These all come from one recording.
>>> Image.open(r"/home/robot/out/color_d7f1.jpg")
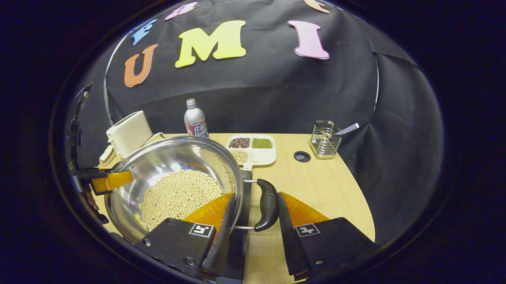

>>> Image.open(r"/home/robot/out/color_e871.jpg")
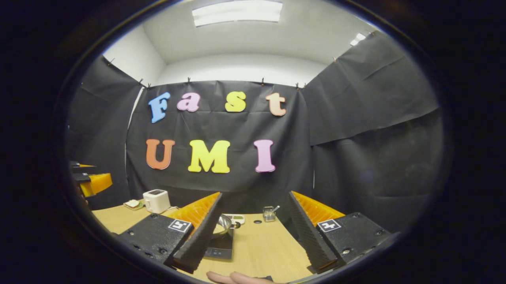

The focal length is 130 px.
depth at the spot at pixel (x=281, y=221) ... 92.0 centimeters
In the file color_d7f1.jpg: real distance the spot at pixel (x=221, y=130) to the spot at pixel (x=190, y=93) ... 28.0 centimeters
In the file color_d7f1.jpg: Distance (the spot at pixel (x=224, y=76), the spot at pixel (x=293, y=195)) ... 58.5 centimeters
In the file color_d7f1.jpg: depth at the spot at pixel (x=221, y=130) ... 66.6 centimeters
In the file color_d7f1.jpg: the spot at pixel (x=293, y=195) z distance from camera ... 25.5 centimeters
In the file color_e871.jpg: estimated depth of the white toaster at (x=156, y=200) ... 62.0 centimeters
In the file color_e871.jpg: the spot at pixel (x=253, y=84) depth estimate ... 131.7 centimeters
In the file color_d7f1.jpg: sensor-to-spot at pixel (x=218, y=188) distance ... 21.1 centimeters
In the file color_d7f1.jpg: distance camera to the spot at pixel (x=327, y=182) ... 27.5 centimeters
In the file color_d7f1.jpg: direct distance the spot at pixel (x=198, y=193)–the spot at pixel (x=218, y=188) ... 4.1 centimeters
